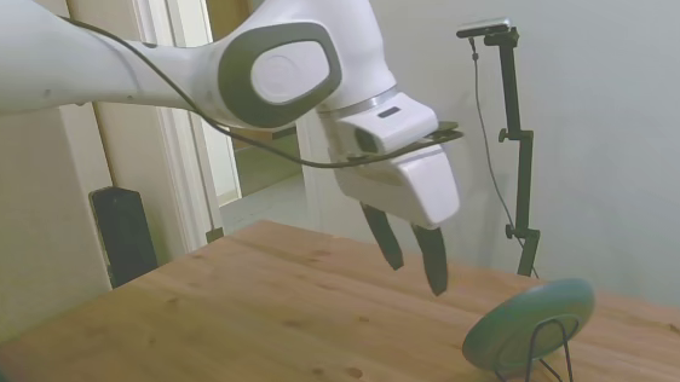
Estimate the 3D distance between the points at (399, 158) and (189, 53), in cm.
24.7
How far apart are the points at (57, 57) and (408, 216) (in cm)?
34.3
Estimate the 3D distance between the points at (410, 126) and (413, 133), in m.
0.007
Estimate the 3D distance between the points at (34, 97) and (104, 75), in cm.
8.9
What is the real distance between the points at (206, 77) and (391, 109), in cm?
17.7
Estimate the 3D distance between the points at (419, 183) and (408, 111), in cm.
6.8
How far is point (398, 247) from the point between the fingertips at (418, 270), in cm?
4.3
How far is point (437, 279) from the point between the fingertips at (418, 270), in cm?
5.0
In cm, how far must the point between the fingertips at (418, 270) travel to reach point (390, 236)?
5.3
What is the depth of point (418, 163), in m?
0.423
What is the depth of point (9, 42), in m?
0.329
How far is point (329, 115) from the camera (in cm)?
46.9
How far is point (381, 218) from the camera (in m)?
0.571
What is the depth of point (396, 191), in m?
0.468
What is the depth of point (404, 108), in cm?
44.7
